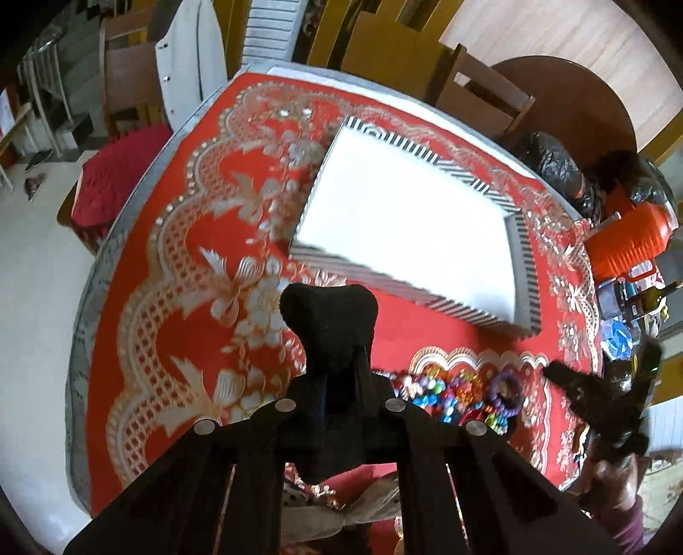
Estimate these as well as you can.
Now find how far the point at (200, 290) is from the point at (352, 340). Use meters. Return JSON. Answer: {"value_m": 0.160}
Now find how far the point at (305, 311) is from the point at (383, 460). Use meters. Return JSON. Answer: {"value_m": 0.071}
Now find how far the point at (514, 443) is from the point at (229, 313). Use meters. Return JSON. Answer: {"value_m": 0.377}
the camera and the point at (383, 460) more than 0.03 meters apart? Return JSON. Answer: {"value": true}
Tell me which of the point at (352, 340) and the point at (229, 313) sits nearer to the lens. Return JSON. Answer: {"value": "point at (352, 340)"}
